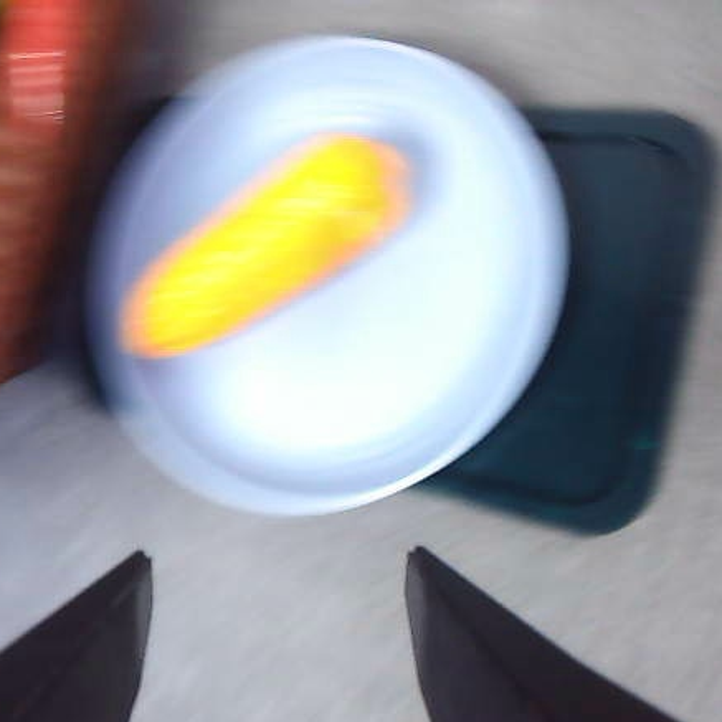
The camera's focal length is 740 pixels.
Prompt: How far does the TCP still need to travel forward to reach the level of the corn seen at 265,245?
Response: About 199 millimeters.

